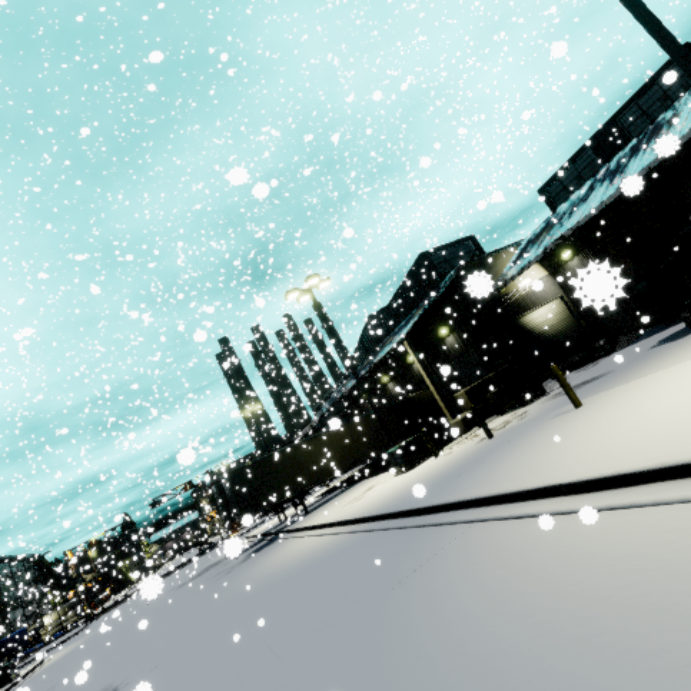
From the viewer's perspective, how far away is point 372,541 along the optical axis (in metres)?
11.6

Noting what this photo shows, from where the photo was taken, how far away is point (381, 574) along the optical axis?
851cm

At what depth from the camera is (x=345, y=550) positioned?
12485mm

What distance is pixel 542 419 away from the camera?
12767 mm

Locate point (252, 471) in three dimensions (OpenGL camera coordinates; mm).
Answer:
(-5193, -7030, -26509)

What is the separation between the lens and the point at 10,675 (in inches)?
1183

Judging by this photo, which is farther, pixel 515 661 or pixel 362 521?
pixel 362 521

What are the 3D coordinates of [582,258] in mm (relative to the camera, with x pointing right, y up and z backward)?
(13937, 5143, -26048)

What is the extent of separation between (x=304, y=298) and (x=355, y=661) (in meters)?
19.0

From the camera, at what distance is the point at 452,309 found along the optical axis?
28.3m

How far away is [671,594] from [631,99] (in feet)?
92.2

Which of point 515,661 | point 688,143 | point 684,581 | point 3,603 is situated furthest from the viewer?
point 3,603

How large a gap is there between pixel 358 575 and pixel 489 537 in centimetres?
332

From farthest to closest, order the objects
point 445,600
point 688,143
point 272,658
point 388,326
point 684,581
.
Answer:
point 388,326
point 688,143
point 272,658
point 445,600
point 684,581

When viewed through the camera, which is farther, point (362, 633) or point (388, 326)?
point (388, 326)

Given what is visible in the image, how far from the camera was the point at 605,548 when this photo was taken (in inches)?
187

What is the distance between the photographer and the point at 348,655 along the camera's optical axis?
19.5ft

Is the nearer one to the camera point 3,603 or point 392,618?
point 392,618

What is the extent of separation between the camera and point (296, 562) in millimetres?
14874

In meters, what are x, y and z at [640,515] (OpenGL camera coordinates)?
(3.23, -1.85, -5.01)

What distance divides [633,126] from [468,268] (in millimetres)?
11689

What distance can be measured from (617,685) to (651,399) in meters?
6.54

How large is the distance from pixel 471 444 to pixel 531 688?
1325cm
